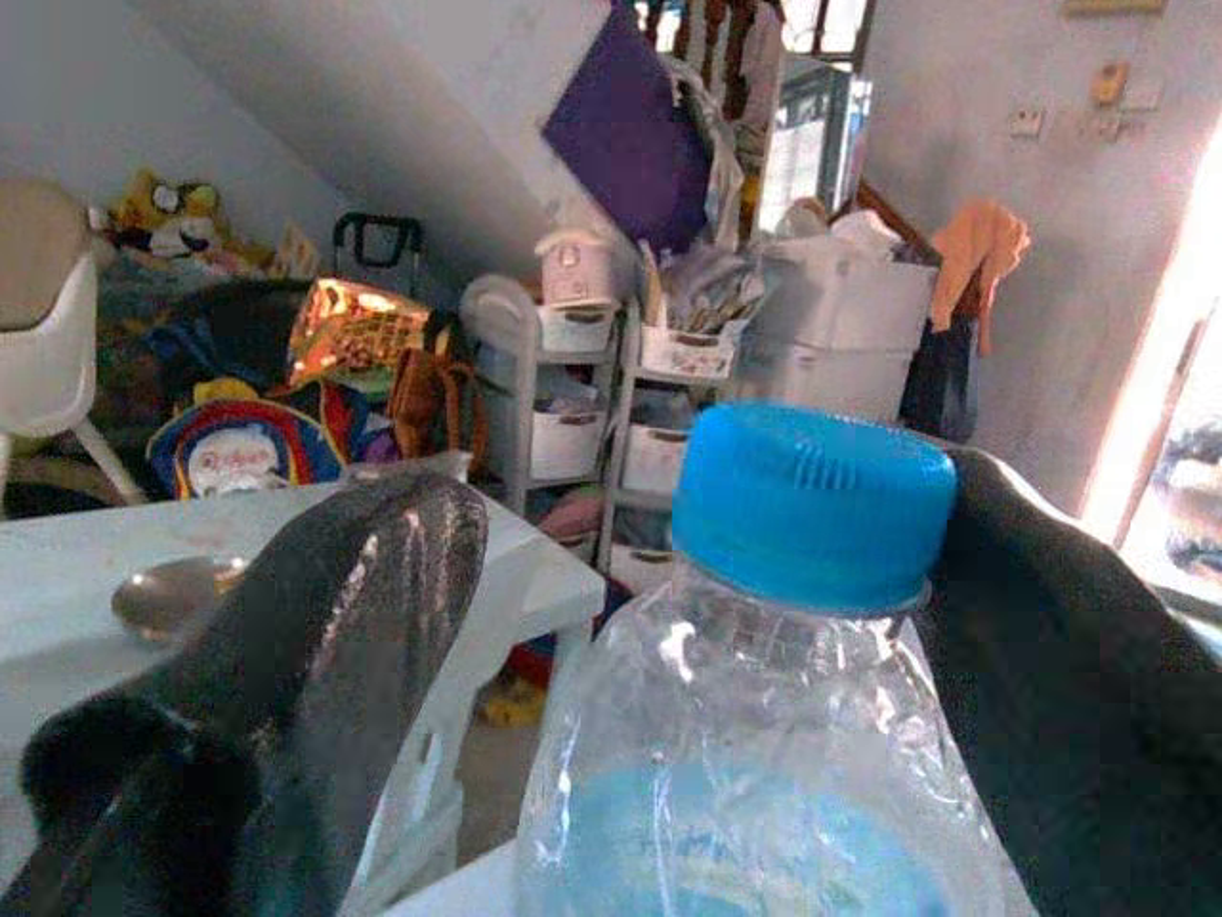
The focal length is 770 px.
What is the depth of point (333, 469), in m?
1.301
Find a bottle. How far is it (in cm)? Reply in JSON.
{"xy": [739, 726], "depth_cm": 10.6}
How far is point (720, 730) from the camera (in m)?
0.107
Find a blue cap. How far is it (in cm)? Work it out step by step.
Location: (808, 507)
Edge pixels: (682, 476), (941, 541)
Apparent span = sqrt((941 - 682)^2 + (541 - 476)^2) = 267 px
True span ≈ 2.9 cm
Depth = focal length * true span / apparent span = 770 * 2.9 / 267 = 8.4 cm
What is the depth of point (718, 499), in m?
0.084
